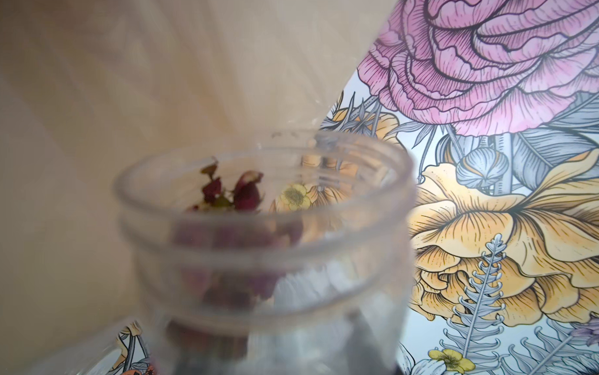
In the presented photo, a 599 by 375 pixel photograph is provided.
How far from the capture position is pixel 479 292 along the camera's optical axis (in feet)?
1.161

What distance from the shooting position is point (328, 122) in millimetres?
340

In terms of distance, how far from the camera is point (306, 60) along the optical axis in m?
0.128

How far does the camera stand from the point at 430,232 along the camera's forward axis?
0.348 meters

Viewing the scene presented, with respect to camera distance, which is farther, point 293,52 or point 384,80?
point 384,80

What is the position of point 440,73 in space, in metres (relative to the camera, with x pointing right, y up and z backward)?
(0.165, 0.124, -0.270)

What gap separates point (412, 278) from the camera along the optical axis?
15.34 inches

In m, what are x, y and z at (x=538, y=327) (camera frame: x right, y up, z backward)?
(0.359, -0.195, -0.339)

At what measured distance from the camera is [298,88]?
127 mm

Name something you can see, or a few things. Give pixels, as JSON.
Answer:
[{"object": "clear jar", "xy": [264, 248]}]

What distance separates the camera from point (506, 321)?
0.354m

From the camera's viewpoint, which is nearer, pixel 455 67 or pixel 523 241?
pixel 455 67

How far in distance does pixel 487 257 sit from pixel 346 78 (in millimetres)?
352

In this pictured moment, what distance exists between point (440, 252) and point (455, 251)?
0.063 feet

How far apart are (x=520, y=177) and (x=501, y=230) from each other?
0.074 meters

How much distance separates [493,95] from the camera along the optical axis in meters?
0.260

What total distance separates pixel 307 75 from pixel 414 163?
25.2cm

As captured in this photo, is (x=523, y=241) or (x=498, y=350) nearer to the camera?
(x=523, y=241)
